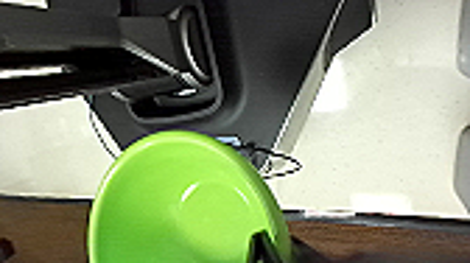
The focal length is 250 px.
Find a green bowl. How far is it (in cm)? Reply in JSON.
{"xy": [183, 205], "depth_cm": 18.1}
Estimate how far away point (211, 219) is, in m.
0.175
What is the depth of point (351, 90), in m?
0.654
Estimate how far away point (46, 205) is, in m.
1.437
